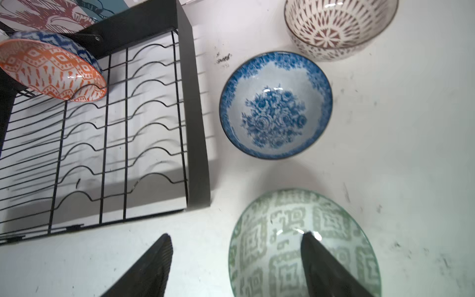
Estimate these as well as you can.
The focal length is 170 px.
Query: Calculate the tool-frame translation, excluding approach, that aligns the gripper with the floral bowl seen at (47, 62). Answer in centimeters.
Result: Move the gripper 31cm to the left and 8cm up.
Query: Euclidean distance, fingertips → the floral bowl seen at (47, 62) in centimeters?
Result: I'd put it at 40cm.
